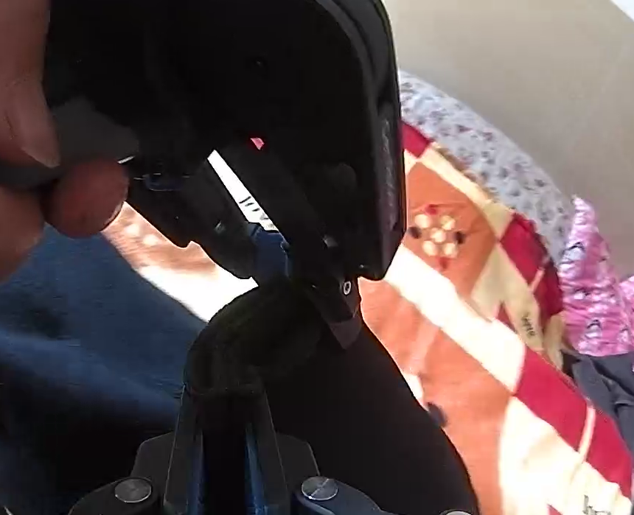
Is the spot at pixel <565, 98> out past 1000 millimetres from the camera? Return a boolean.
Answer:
True
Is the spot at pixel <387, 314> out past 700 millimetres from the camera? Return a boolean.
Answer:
False
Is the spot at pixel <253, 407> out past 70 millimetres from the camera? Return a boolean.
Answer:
True
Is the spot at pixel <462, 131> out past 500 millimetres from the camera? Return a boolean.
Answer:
True
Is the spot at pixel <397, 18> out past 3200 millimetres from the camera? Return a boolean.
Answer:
False
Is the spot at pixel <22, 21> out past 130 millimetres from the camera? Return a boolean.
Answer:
False
